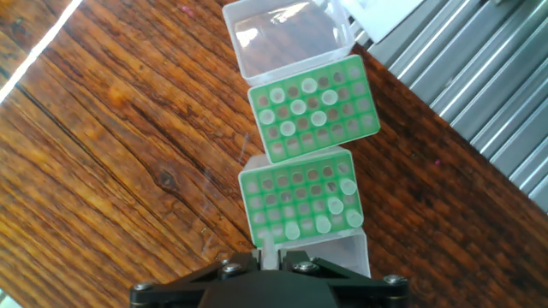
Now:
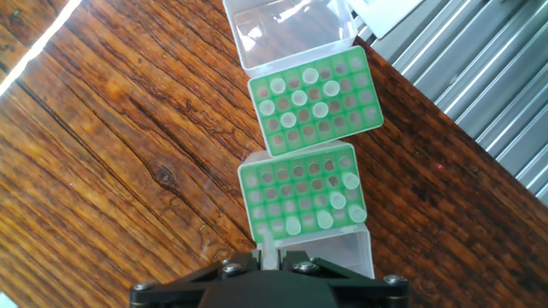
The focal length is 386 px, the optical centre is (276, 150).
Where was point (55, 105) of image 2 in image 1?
[58, 112]
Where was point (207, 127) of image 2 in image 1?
[208, 132]
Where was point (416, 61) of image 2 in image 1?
[413, 64]
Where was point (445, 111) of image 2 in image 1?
[441, 114]
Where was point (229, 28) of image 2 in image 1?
[227, 34]
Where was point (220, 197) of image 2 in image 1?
[221, 200]
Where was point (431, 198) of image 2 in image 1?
[426, 199]
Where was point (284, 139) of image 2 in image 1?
[284, 146]
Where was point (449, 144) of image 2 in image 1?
[445, 145]
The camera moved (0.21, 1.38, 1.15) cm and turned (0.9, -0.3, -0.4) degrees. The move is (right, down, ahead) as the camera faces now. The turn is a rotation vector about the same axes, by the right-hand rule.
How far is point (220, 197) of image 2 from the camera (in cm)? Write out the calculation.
In image 1: (221, 200)
Lens distortion: small
With the camera's turn undone = (221, 200) rotated by (-0.9, 0.3, 0.4) degrees = (223, 206)
Disparity in y = 206 − 197 = 9 px, too small to triangulate
Depth by eye ≈ 54.2 cm
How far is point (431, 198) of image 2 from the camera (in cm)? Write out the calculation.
In image 1: (426, 199)
Lens distortion: small
With the camera's turn undone = (426, 199) rotated by (-0.9, 0.3, 0.4) degrees = (428, 206)
Disparity in y = 206 − 198 = 8 px, too small to triangulate
Depth by eye ≈ 54.4 cm
